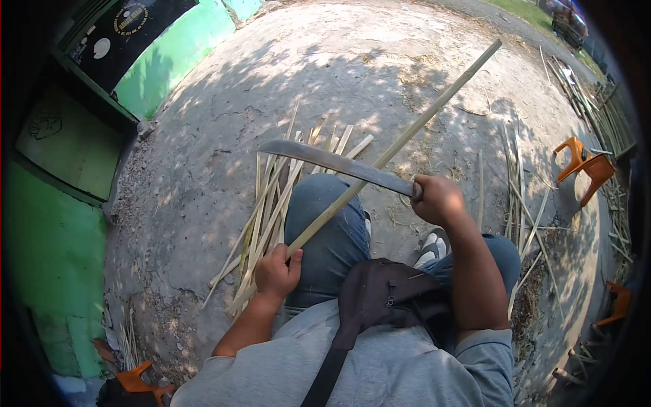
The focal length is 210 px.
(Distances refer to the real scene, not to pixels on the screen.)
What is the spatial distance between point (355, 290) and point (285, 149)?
25.8cm

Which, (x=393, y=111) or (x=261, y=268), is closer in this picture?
(x=261, y=268)

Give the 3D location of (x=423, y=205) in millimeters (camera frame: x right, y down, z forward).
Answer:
(176, -4, 353)

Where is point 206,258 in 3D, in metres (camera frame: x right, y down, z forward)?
(-0.545, 0.231, 0.816)

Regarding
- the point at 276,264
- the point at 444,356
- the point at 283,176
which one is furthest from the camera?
the point at 283,176

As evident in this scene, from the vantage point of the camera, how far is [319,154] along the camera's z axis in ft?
1.13

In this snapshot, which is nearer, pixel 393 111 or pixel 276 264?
pixel 276 264

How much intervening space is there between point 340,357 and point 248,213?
0.76m

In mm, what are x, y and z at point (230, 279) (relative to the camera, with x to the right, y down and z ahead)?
(-413, 308, 784)

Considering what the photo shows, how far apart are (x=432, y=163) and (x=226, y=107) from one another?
1.21 metres

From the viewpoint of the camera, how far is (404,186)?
1.203 feet

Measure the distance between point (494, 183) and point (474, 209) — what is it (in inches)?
7.83

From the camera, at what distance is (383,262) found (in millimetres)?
400

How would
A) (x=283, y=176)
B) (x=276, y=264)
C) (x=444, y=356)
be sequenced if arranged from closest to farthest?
(x=444, y=356) < (x=276, y=264) < (x=283, y=176)

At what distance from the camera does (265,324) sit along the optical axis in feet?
1.14

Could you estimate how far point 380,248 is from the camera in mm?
773

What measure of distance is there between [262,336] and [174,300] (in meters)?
0.84

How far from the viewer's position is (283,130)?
97.2 centimetres

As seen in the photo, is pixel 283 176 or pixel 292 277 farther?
pixel 283 176

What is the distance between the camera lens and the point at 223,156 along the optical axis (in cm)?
96.8

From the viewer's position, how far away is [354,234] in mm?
425

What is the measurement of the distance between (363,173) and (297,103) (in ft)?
2.67

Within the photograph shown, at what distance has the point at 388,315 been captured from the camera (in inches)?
10.22
